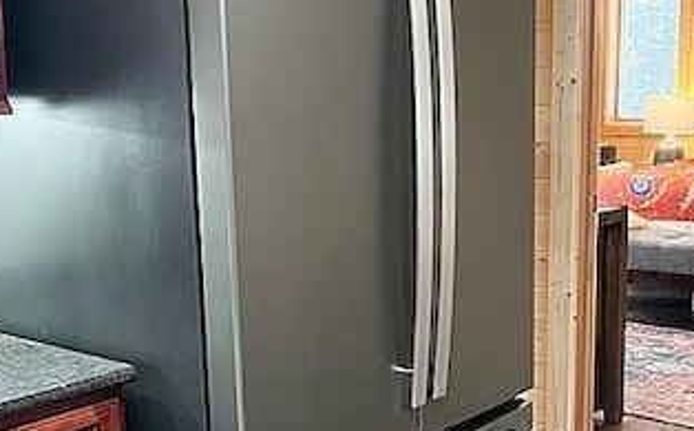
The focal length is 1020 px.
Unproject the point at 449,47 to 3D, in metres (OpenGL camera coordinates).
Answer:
(0.17, 0.29, -1.78)

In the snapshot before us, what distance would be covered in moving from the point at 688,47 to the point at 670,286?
2779mm

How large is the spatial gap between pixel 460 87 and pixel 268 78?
1.55 ft

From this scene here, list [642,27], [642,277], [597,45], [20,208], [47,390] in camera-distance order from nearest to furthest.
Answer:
[47,390] → [20,208] → [597,45] → [642,277] → [642,27]

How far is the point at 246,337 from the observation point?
5.15 ft

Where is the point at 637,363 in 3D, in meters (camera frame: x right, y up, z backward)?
(1.35, -0.70, -4.93)

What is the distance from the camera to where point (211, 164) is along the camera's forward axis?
1.54 meters

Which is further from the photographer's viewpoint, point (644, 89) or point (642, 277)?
point (644, 89)

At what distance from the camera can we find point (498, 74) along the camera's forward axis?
2.00 m

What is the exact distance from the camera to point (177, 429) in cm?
169

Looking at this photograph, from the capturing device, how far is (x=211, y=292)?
158 cm

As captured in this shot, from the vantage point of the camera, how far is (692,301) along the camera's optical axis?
591cm

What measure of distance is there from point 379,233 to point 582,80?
190 centimetres

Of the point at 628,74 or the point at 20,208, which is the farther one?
the point at 628,74

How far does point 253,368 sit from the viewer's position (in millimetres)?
1587

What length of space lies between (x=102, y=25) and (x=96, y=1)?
0.04 meters

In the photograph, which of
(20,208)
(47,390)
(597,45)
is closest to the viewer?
(47,390)

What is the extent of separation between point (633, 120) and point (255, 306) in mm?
7102

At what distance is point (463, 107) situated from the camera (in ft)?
6.26

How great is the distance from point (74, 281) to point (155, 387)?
27 centimetres

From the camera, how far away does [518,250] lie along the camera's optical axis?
211 centimetres

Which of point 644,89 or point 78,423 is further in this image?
point 644,89

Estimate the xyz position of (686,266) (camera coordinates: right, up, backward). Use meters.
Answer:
(1.74, -0.27, -5.48)
